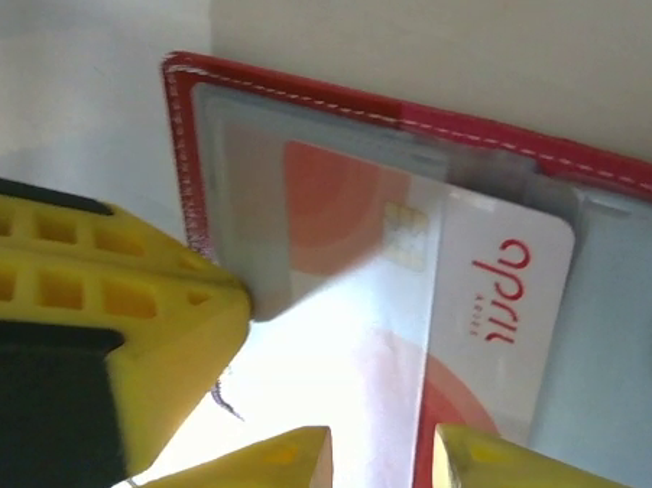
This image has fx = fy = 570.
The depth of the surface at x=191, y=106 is 4.8 in.
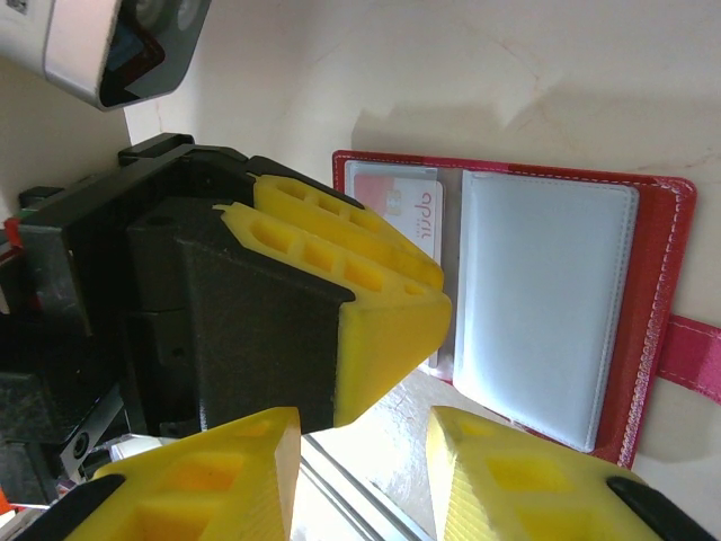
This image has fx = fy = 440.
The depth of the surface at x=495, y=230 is 6.3 in.
